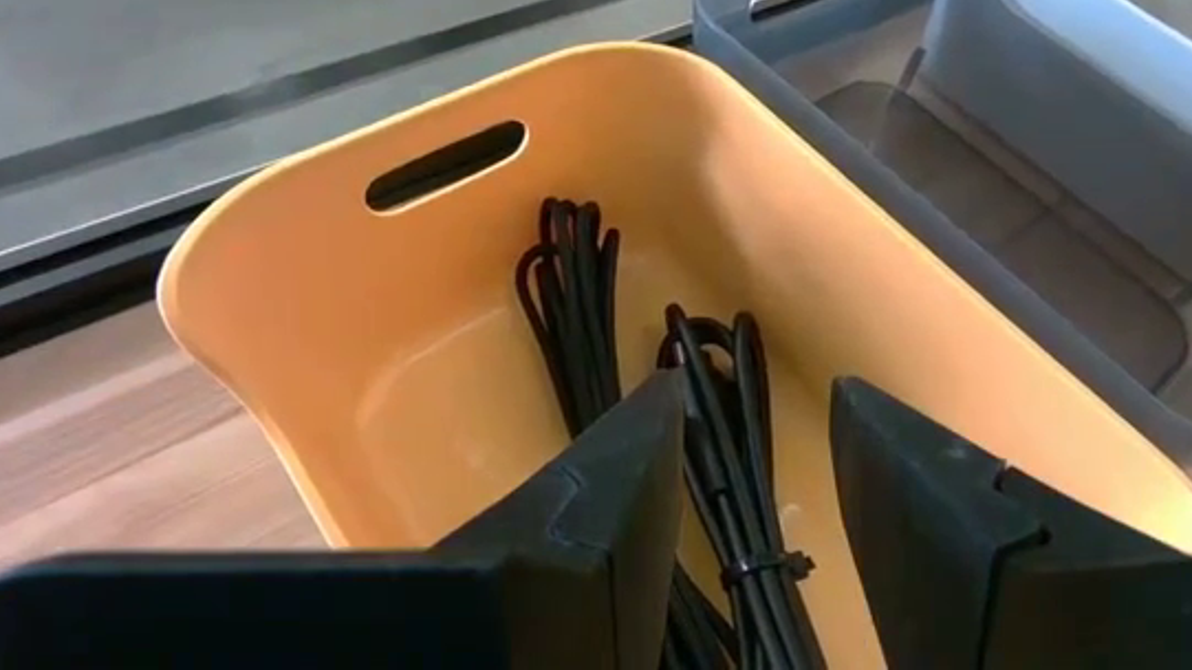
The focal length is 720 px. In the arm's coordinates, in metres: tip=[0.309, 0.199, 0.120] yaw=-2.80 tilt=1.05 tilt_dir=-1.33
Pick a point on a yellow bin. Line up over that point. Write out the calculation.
Yellow bin: at (291, 252)
Going straight down, the gripper lands at: (666, 609)
Gap right in the picture ≈ -0.102 m
Gap up in the picture ≈ 0.062 m
Picture right, in the arm's axes = (cos(yaw), sin(yaw)) = (cos(-2.80), sin(-2.80)) = (-0.942, -0.335)
Picture up, in the arm's axes = (-sin(yaw), cos(yaw)) = (0.335, -0.942)
Move = gap right * picture right + gap up * picture up = -0.102 * (-0.942, -0.335) + 0.062 * (0.335, -0.942) = (0.117, -0.024) m
New position = tip + move = (0.309, 0.199) + (0.117, -0.024) = (0.426, 0.175) m
Length of the move = sqrt(0.117^2 + (-0.024)^2) = 0.119 m
Lined up before moving (within 0.02 m)? 0.119 >= 0.02, so no
